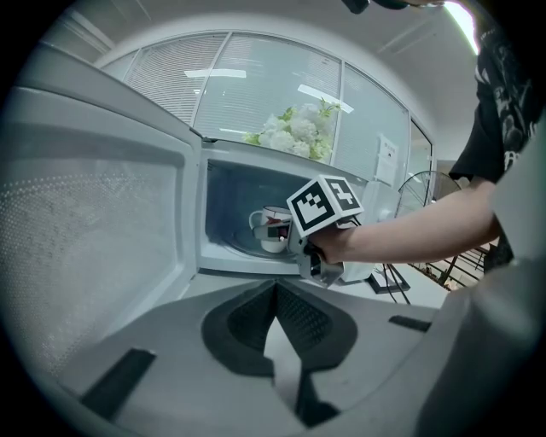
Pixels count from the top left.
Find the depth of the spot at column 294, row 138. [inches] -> Looks like 8.3 in.
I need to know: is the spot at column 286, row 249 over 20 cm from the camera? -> yes
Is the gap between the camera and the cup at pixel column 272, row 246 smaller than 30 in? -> yes
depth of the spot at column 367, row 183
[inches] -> Roughly 9.5 in from the viewpoint.
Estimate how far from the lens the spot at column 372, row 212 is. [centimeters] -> 23.1 cm or so.
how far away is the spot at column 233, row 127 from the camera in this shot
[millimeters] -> About 756 mm from the camera.
